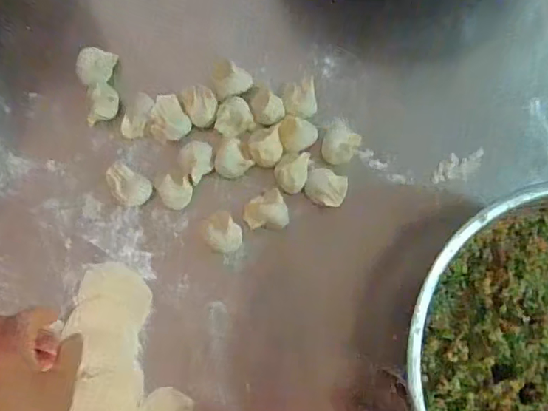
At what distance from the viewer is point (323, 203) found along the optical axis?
46.5 cm

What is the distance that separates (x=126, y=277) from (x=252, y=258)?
11.7 cm

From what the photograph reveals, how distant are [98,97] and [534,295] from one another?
16.02 inches

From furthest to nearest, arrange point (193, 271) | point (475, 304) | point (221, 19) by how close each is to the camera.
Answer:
point (221, 19) > point (193, 271) > point (475, 304)

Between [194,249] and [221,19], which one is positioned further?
[221,19]

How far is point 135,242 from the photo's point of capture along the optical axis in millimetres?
482

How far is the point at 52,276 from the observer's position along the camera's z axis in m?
0.471

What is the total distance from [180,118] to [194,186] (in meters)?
0.064

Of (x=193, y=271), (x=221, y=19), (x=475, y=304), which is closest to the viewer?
(x=475, y=304)

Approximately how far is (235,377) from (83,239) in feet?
0.618

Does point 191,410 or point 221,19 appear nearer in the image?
point 191,410

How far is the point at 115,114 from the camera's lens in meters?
0.487

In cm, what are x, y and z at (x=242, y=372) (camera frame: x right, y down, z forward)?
(-2.9, 15.2, 47.5)

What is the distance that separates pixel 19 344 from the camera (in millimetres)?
382

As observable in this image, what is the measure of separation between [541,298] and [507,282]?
2.9cm

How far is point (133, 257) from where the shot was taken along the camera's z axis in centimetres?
47.9

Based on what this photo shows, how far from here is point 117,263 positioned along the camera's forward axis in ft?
1.569

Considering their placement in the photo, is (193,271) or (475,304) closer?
(475,304)

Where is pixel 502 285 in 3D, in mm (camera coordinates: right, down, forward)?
(189, 66, 429)

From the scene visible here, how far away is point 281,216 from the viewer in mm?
469

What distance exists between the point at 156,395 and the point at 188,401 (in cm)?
2.9

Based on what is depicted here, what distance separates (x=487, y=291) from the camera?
430 millimetres

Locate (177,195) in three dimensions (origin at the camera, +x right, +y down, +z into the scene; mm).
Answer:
(-88, -9, 478)
